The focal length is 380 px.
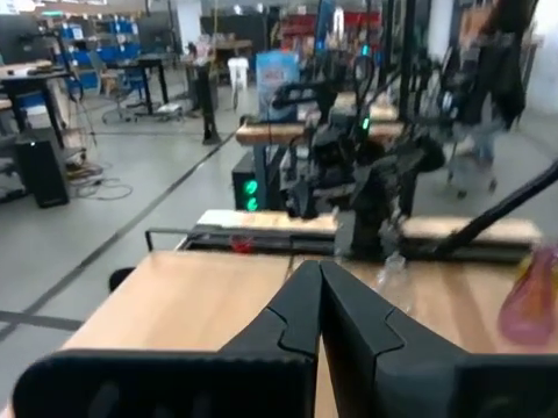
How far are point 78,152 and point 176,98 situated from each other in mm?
2272

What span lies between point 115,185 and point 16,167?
0.774 meters

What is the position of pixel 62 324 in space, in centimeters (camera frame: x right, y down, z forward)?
(-106.4, 56.9, 185.9)

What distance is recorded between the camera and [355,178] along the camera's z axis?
541mm

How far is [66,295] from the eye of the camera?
2062 millimetres

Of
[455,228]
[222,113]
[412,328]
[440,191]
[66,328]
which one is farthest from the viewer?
[222,113]

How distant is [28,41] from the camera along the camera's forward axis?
11.421ft

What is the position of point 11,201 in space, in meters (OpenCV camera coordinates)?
(-2.368, -0.066, 3.363)

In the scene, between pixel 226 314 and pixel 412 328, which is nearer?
pixel 412 328

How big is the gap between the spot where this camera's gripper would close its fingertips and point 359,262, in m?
0.640

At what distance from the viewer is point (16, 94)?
3416 millimetres

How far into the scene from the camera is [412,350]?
5.8cm

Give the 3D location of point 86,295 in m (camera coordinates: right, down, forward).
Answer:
(-1.040, 0.470, 2.051)

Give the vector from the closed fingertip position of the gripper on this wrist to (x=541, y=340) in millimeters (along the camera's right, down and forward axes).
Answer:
(353, 164, 400)

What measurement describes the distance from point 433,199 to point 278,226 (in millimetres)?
2421

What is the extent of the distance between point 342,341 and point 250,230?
0.777 m

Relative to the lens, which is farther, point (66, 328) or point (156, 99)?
point (156, 99)

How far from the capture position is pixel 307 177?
582 mm

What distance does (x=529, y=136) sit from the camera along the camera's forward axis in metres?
4.228

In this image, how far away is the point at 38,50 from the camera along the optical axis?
3.562m

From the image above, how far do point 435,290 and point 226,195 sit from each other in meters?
2.658

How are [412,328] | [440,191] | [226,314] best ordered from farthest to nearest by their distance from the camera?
[440,191] → [226,314] → [412,328]

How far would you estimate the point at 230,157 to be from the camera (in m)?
4.098

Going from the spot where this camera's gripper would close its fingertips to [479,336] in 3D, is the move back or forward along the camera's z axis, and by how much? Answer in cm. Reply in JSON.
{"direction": "forward", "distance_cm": 42.8}

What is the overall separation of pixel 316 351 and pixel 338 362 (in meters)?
0.023

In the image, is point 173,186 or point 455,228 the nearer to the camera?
point 455,228

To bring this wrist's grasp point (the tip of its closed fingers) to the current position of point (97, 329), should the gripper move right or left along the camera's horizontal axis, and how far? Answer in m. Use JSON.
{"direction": "left", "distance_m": 0.202}
